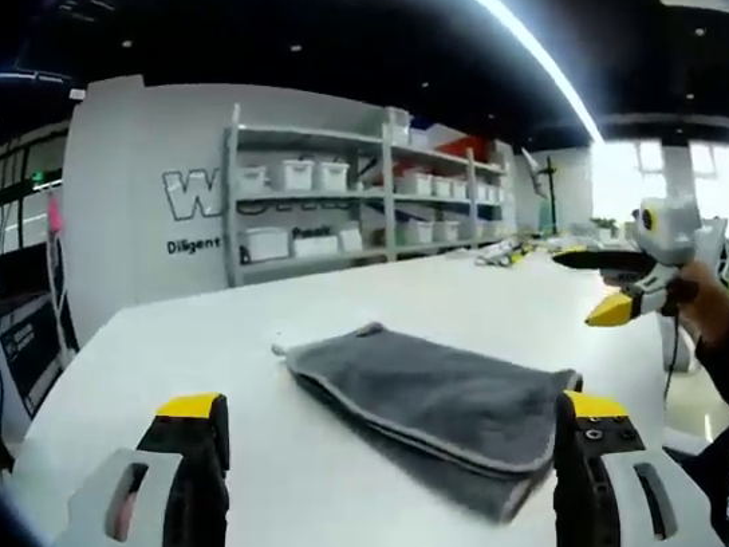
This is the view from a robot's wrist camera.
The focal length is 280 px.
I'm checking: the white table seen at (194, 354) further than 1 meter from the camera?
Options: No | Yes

No

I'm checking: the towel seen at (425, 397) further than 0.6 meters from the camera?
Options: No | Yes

No

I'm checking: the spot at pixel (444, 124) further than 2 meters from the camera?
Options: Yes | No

Yes

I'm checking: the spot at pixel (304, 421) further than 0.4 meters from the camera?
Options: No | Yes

No

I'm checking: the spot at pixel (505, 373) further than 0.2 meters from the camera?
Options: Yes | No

Yes

